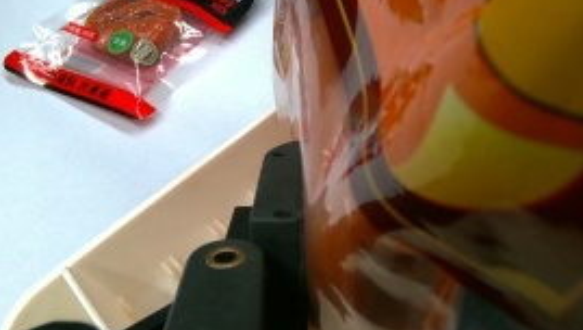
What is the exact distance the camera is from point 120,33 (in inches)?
11.86

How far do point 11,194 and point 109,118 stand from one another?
65 mm

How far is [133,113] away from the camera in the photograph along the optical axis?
27.4 cm

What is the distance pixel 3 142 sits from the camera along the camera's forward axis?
10.88 inches

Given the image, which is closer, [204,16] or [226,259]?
[226,259]

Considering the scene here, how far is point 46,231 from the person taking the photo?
0.784ft

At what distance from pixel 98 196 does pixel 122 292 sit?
79 mm

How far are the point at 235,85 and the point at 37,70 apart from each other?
12.6 centimetres

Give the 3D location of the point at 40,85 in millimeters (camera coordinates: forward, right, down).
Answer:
(303, -158, -50)

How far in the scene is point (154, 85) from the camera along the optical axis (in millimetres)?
293

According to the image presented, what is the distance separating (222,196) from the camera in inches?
8.21

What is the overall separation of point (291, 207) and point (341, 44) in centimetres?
3.2

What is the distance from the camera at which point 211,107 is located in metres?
0.286

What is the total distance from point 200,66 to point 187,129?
55 mm

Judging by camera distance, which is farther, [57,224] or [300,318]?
[57,224]

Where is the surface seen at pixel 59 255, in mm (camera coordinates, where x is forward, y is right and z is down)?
(230, -109, 42)

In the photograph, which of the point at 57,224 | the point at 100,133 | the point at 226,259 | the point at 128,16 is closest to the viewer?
the point at 226,259

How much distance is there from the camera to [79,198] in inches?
9.82

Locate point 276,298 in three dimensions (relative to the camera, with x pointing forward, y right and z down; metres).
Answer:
(0.082, -0.002, 0.023)

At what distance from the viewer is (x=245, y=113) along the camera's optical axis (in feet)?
0.922

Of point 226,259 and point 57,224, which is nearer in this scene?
point 226,259

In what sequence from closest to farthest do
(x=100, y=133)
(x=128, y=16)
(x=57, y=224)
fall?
(x=57, y=224) < (x=100, y=133) < (x=128, y=16)

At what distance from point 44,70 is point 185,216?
0.574 ft
